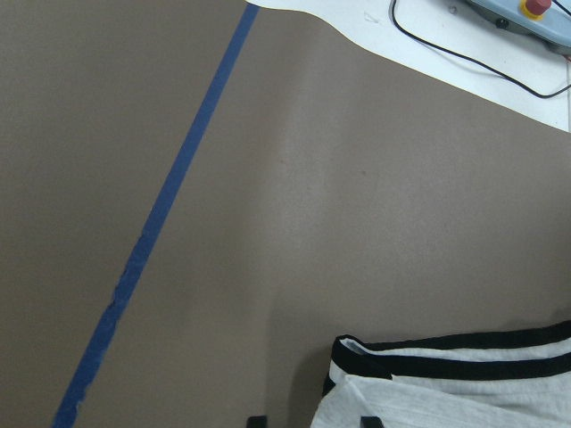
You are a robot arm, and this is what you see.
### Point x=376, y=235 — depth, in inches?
It's about 11.2 inches away.

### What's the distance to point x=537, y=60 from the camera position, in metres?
Looks like 0.562 metres.

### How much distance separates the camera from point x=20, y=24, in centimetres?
Approximately 28.1 centimetres.

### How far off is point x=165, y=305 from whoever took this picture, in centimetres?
Estimated at 23.6 centimetres.

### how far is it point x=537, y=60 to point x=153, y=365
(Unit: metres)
Looks like 0.609 metres.

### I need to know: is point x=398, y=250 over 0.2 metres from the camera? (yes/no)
Yes

